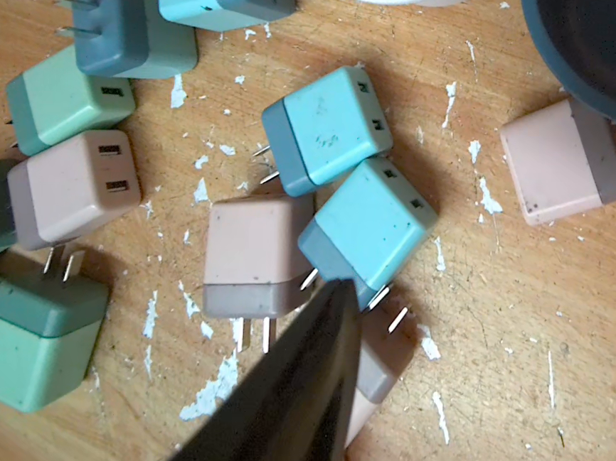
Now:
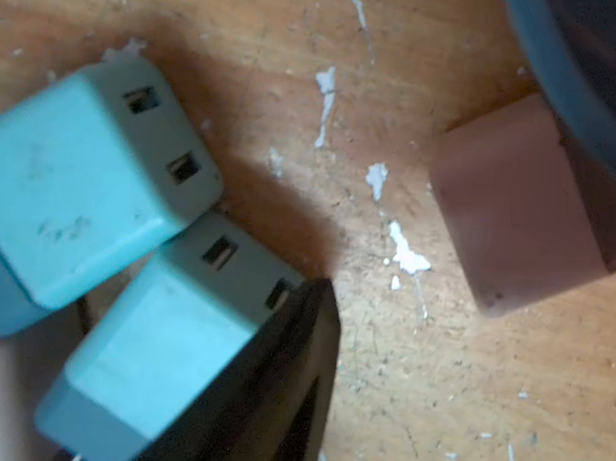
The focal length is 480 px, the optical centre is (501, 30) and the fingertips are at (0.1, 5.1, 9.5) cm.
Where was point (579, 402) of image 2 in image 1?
[599, 327]
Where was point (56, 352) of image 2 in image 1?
[307, 217]
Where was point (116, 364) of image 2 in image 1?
[337, 215]
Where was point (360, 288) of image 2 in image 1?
[459, 219]
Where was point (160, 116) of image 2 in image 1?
[370, 97]
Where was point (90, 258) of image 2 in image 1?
[336, 158]
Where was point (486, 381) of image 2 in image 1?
[534, 297]
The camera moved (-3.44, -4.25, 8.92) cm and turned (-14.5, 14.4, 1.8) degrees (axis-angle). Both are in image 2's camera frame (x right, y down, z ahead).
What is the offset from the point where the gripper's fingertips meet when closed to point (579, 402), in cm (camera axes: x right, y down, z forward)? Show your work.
In image 1: (599, 327)
Lens distortion: small
Without the rotation = (599, 327) rotated by (14.5, -14.4, -1.8) degrees = (479, 174)
Disparity in y = 174 - 402 = -228 px
Pixels from centre = 174 - 30 = 144 px
Depth = (focal length × move down - pixels from centre × move ahead) / disparity = (480 × (-4.25) - 144 × 8.92) / (-228) = (-2040 - 1284.48) / (-228) = -3324.48 / (-228) = 14.6 cm
Right of the camera ≈ 2.4 cm
Down from the camera ≈ 10.6 cm
Offset = (right, down, depth) - fingertips = (2.4, 10.6, 14.6) - (0.1, 5.1, 9.5) = (2.3, 5.5, 5.1) cm
Would the fingertips close on that exact spot? no
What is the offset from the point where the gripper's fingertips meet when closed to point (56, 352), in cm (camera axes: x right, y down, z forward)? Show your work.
In image 1: (307, 217)
Lens distortion: small
Without the rotation = (307, 217) rotated by (14.5, -14.4, -1.8) degrees = (172, 111)
Disparity in y = 111 - 352 = -241 px
Pixels from centre = 111 - 30 = 81 px
Depth = (focal length × move down - pixels from centre × move ahead) / disparity = (480 × (-4.25) - 81 × 8.92) / (-241) = (-2040 - 722.52) / (-241) = -2762.52 / (-241) = 11.5 cm
Right of the camera ≈ -10.7 cm
Down from the camera ≈ 7.2 cm
Offset = (right, down, depth) - fingertips = (-10.7, 7.2, 11.5) - (0.1, 5.1, 9.5) = (-10.8, 2.1, 2.0) cm
Would the fingertips close on that exact spot? no
